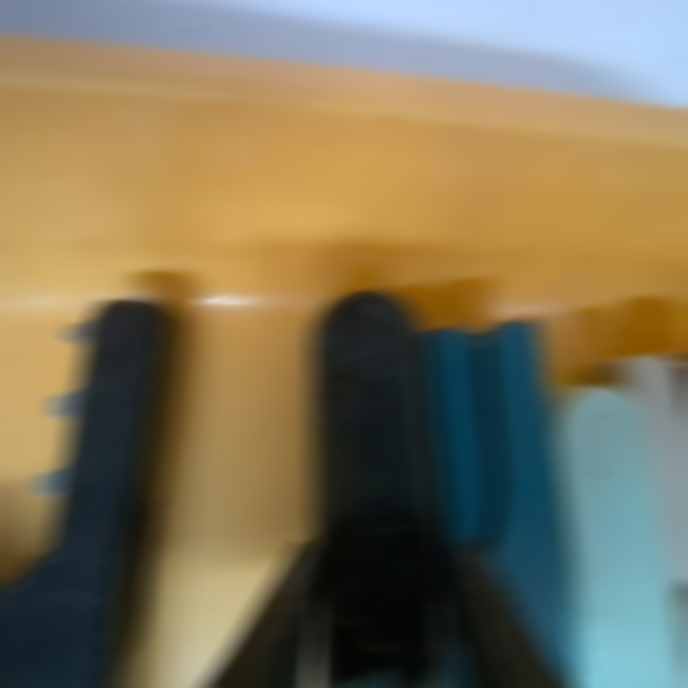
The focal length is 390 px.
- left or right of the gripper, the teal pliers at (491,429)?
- Right.
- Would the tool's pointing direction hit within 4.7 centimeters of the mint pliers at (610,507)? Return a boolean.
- False
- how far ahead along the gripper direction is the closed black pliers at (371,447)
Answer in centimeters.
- 1.2 centimeters.
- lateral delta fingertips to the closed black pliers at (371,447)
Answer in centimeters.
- Left 0.5 centimeters.
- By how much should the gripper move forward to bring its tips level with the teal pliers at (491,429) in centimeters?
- 2.3 centimeters.
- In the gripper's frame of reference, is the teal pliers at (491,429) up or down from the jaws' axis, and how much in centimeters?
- Up 1.9 centimeters.
